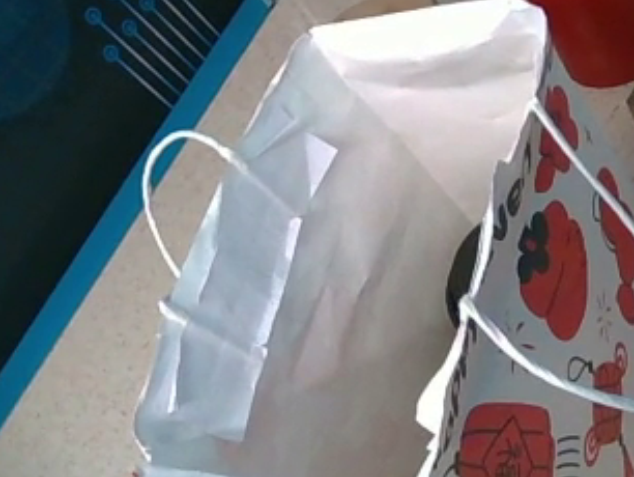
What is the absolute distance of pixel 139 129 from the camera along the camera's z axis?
96.5 cm

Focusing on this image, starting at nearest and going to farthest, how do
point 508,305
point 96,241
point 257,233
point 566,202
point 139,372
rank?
point 508,305 → point 566,202 → point 257,233 → point 139,372 → point 96,241

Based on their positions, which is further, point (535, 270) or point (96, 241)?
point (96, 241)

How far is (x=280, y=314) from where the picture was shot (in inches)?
14.24

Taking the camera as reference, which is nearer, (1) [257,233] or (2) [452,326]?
(1) [257,233]

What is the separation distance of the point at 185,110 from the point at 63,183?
0.522ft

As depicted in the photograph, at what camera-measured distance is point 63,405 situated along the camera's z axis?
0.784 metres

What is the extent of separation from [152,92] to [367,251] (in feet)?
2.033

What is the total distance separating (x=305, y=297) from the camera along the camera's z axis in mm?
377

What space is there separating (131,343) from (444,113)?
1.534 ft

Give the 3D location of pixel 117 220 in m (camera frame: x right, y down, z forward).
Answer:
(-0.215, -0.019, 0.919)

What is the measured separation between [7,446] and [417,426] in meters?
0.503

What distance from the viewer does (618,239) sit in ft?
1.203

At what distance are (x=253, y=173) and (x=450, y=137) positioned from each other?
0.375 feet

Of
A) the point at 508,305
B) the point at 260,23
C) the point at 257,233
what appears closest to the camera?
the point at 508,305

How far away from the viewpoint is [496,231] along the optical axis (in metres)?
0.264

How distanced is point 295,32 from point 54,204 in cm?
31.9

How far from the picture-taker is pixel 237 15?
3.371ft

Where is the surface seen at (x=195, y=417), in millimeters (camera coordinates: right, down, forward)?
(-46, 69, 319)

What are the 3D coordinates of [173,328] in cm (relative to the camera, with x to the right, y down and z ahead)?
(-5.5, 3.5, 32.5)

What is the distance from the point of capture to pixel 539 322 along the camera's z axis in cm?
30.1

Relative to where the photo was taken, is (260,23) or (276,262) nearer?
(276,262)

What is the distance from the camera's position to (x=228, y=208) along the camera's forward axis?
354 mm
